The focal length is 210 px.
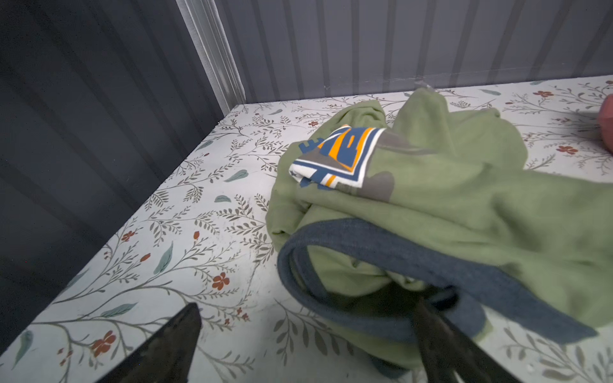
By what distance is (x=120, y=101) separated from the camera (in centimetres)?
27.4

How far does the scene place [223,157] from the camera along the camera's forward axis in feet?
1.02

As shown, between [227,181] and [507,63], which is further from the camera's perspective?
[507,63]

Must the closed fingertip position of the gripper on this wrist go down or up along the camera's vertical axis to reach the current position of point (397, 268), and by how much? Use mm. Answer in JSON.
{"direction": "up", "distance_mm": 17}

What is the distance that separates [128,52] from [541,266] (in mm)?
431

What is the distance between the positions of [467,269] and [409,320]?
0.03 metres

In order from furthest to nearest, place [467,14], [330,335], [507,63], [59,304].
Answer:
1. [507,63]
2. [467,14]
3. [59,304]
4. [330,335]

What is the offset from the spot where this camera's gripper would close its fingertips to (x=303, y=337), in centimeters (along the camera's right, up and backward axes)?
(-0.1, -3.9, -4.7)

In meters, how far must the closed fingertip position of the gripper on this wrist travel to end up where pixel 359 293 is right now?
0.04

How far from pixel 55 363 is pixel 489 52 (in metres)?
0.60

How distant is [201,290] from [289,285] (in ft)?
0.32

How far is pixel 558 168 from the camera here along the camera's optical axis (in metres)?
0.20

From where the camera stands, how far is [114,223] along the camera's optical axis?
273mm

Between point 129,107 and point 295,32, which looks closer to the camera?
point 129,107

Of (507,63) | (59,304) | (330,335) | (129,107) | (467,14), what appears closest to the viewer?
(330,335)

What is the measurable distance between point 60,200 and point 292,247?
0.892 ft

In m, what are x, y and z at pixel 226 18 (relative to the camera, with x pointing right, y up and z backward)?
(-0.146, 0.295, -0.391)

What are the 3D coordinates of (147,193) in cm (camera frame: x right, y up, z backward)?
(-23.2, -0.3, -31.4)

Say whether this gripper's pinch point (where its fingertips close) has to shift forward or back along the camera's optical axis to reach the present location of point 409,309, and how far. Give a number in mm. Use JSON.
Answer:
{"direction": "forward", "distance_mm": 19}

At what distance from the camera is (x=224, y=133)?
0.36 metres

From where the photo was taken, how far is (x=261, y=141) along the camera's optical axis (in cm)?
32.4

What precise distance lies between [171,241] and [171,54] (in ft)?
0.96

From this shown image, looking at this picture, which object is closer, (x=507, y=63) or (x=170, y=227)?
(x=170, y=227)

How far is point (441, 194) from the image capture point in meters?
0.10

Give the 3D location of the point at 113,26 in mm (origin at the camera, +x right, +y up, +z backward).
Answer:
(-238, 190, -265)

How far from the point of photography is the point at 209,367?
13.8 cm

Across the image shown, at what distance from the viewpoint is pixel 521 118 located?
258 mm
